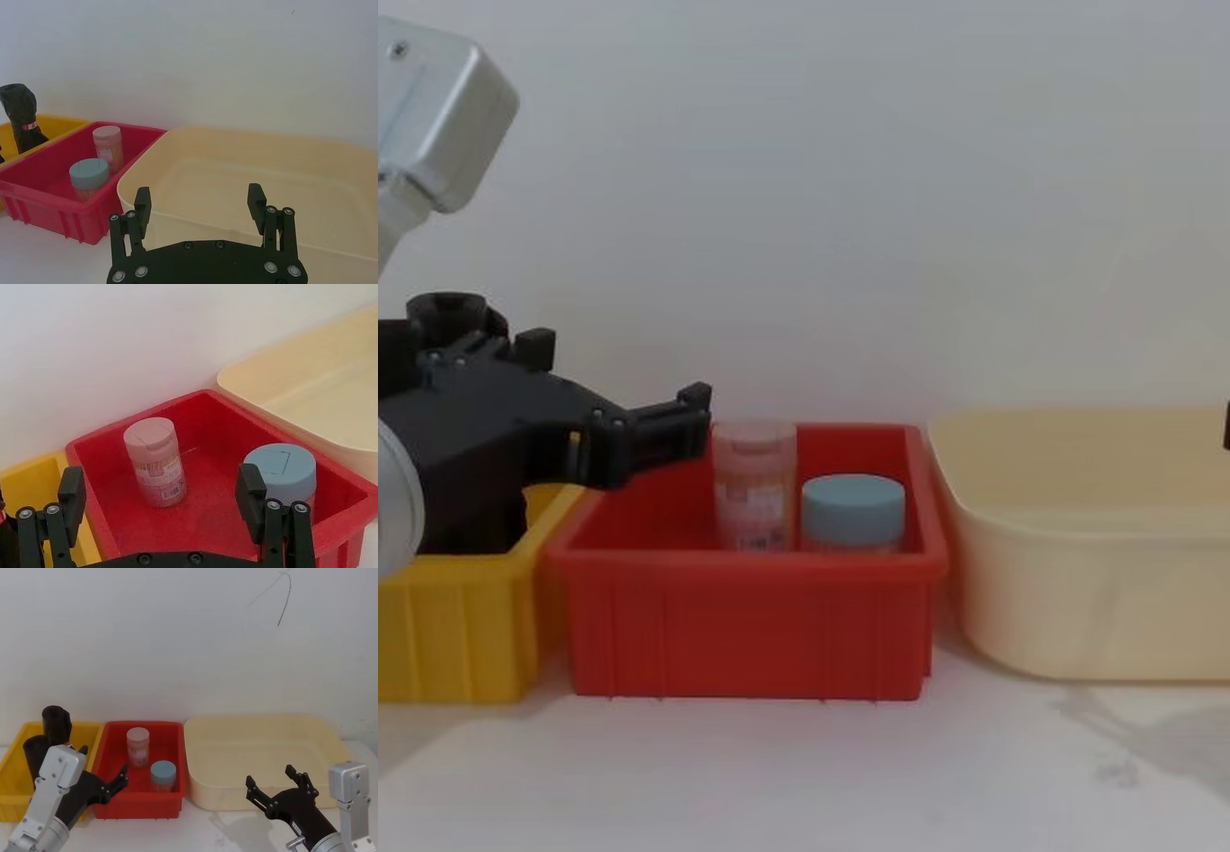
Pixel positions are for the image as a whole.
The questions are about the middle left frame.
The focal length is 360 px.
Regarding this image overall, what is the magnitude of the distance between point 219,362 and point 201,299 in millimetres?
84

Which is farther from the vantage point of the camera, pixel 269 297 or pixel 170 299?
pixel 269 297

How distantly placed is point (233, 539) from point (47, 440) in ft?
0.713

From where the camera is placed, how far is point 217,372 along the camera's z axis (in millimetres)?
479

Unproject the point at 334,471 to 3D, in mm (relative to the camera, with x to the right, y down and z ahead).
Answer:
(107, 35, 275)

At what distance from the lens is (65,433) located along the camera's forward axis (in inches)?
14.95

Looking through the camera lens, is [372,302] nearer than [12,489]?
No

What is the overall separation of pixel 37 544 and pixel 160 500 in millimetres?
231

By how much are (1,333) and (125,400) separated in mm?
149

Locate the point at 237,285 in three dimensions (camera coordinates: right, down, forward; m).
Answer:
(0.058, -0.174, 0.458)

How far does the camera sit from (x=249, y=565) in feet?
0.374

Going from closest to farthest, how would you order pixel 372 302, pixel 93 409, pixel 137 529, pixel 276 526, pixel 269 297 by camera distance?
pixel 276 526, pixel 137 529, pixel 93 409, pixel 269 297, pixel 372 302

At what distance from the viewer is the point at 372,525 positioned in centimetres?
32.1

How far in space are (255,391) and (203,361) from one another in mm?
91

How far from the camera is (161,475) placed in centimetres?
34.3

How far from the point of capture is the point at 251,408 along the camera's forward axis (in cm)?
38.2

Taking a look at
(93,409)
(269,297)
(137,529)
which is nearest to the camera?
(137,529)

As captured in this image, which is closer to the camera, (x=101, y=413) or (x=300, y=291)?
(x=101, y=413)

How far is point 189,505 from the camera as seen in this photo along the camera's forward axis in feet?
1.210

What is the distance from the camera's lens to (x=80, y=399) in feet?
1.249

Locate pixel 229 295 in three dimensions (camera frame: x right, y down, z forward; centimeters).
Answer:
(4.8, -16.1, 45.5)

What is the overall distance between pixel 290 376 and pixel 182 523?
29.5 centimetres

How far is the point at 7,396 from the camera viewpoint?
1.105ft
